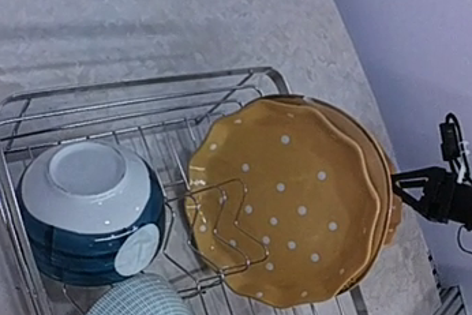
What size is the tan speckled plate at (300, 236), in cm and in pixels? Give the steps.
Physical span ≈ 19.3 cm
Opposite edges: (214, 123), (348, 281)
Span in the image = √((348 − 214)² + (281 − 123)²) = 207 px
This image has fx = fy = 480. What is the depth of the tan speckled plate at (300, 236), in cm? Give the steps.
Depth = focal length × physical span / span in the image = 480 × 19.3 / 207 = 44.8 cm
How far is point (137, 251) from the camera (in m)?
0.315
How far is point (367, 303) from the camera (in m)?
0.643
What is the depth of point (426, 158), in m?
0.867
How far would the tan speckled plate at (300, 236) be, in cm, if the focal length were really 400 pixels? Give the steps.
Depth = focal length × physical span / span in the image = 400 × 19.3 / 207 = 37.3 cm
